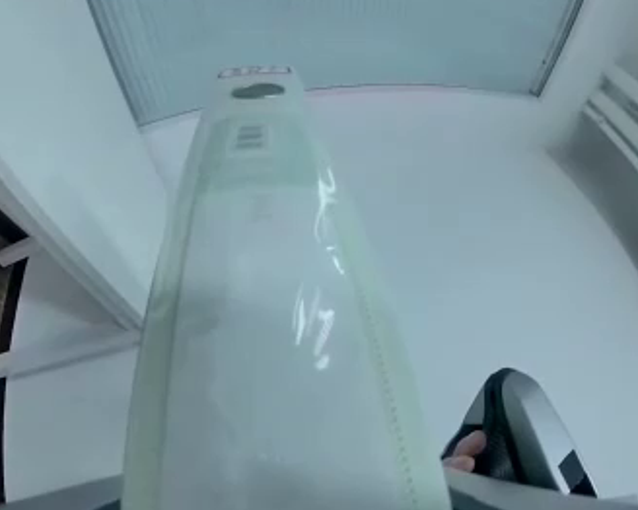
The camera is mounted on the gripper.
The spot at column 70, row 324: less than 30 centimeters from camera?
No.
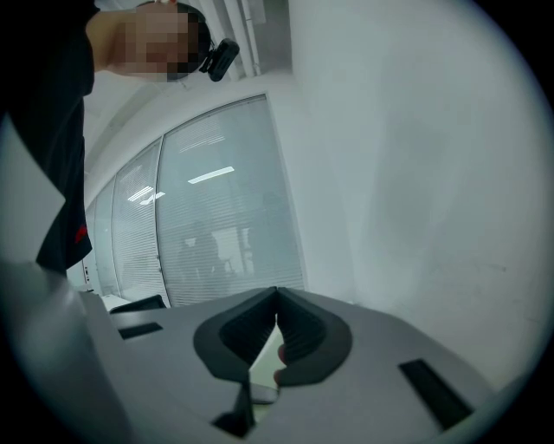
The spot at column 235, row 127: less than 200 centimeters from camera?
Yes.
